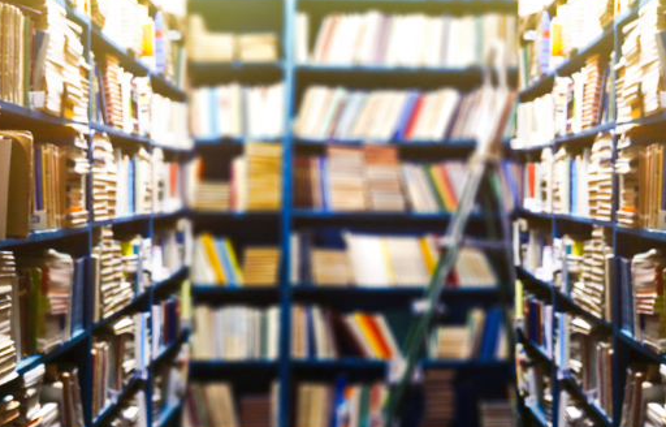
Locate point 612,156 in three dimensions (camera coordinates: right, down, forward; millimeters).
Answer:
(592, -120, 1380)

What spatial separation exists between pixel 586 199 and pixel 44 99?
3.99ft

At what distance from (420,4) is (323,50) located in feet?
1.82

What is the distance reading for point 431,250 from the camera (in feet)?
10.6

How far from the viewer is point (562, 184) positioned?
1.63 m

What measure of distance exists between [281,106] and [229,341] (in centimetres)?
117

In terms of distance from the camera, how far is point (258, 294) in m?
3.49

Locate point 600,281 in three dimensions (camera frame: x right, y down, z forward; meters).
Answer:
(0.60, 0.15, 1.47)

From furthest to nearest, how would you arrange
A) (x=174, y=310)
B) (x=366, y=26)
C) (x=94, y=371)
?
(x=366, y=26) → (x=174, y=310) → (x=94, y=371)

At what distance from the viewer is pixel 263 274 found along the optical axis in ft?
10.6

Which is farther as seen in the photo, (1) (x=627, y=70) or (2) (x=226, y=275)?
(2) (x=226, y=275)

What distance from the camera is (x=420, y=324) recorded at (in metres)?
3.03

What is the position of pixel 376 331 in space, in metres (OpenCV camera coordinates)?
(0.22, 0.58, 3.27)

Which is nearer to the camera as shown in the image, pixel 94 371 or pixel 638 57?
pixel 638 57

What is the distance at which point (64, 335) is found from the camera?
158cm

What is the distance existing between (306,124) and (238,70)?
1.60 ft

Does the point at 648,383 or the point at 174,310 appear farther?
the point at 174,310

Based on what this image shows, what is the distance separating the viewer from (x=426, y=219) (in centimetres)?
344

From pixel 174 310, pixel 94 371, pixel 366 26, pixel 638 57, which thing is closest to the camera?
pixel 638 57

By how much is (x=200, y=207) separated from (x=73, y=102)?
5.47 ft

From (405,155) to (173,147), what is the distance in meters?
1.31

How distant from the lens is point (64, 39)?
148 cm

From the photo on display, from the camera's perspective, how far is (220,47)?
323 cm
